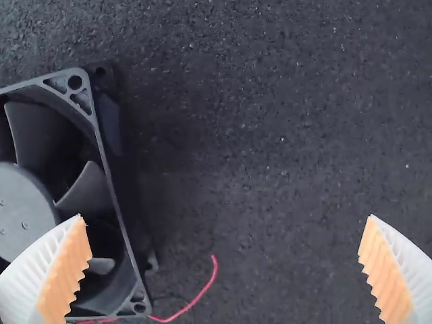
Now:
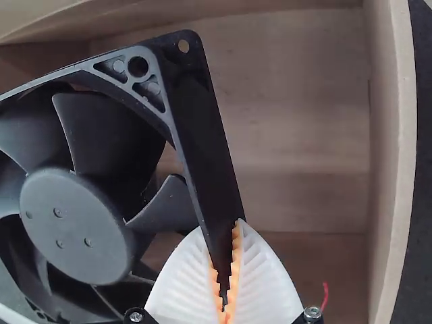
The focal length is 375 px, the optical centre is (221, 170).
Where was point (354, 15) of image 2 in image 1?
out of view
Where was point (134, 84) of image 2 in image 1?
moved
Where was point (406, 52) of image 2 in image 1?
out of view
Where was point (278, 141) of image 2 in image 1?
out of view
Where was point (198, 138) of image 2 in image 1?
moved
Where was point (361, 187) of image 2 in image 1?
out of view
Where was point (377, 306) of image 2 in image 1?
out of view
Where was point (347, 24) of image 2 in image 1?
out of view
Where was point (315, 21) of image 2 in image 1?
out of view
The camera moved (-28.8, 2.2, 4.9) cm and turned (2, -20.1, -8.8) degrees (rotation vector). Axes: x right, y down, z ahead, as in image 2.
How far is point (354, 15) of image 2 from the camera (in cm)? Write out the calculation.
Same point in image 1: out of view, so can't triangulate
Depth by eye ≈ 15.8 cm
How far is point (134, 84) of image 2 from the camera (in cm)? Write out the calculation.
Same point in image 1: it moved, so can't triangulate
Depth by eye ≈ 10.1 cm
